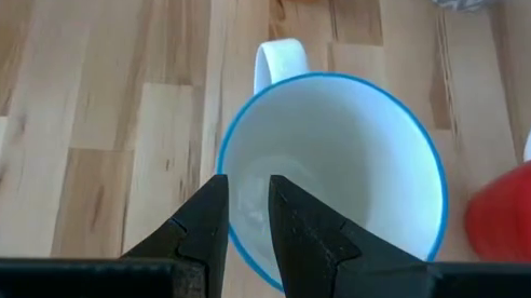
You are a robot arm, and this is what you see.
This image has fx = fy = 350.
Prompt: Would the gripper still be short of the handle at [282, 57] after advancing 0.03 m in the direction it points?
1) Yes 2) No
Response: 1

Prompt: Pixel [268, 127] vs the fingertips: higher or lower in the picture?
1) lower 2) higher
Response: 2

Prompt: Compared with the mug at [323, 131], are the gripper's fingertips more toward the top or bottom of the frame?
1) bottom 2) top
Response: 1

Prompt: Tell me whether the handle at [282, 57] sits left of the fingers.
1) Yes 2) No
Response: 2

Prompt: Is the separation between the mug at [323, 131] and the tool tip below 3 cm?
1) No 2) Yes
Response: 1

